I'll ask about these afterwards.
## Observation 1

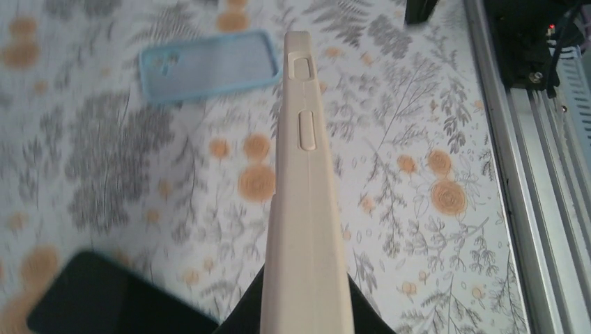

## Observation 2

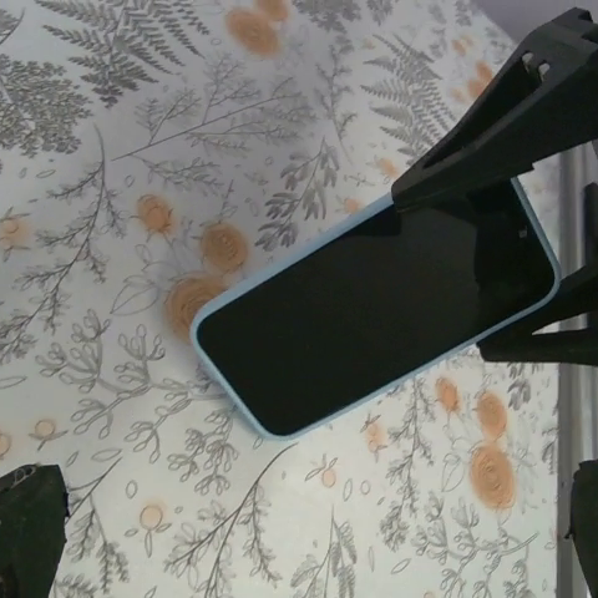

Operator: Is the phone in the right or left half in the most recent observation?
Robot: right
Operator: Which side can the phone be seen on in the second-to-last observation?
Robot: left
